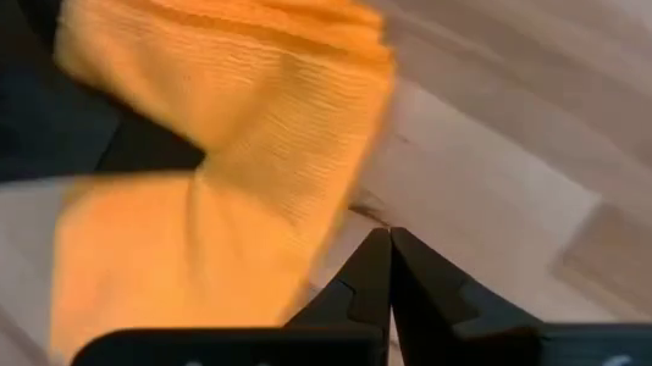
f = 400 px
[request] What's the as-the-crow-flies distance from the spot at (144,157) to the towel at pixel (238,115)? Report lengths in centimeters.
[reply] approx. 3.9 centimetres
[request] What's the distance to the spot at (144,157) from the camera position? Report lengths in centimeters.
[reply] approx. 15.6 centimetres
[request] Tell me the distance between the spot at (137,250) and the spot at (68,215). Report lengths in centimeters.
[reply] approx. 4.3 centimetres
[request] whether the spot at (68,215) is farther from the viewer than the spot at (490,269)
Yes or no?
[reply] yes
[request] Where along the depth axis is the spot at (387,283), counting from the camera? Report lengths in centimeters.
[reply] approx. 7.2 centimetres
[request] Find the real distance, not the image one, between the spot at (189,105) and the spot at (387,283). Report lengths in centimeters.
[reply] approx. 12.0 centimetres
